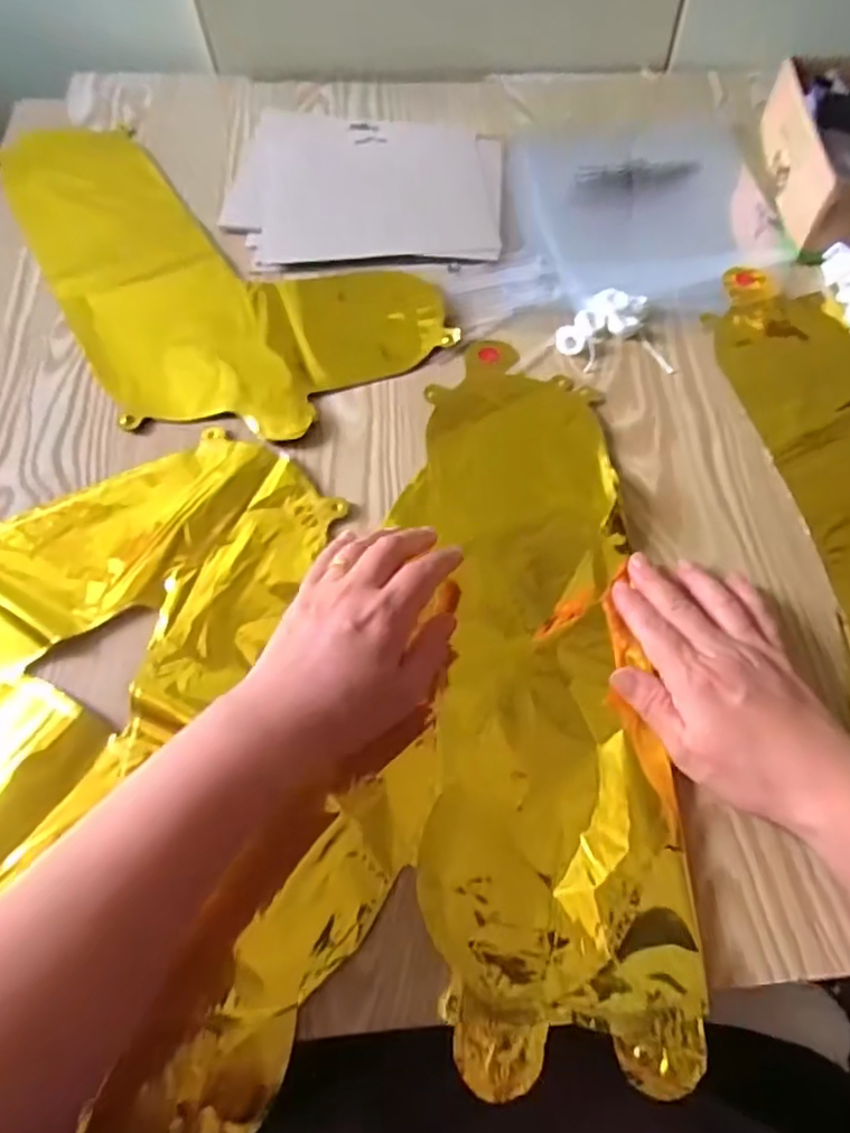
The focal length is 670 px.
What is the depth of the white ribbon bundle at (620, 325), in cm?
50.4
